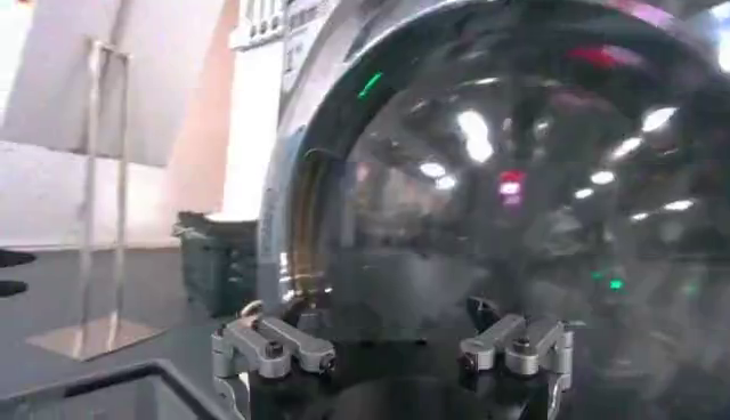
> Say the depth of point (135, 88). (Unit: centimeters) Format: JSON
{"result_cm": 143.5}
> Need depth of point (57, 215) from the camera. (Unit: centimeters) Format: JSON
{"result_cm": 300.3}
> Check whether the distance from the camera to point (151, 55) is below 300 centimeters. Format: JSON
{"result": true}
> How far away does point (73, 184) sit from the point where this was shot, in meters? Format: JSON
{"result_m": 3.069}
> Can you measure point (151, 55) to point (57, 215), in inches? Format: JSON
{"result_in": 92.4}
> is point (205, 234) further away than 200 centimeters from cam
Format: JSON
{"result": false}
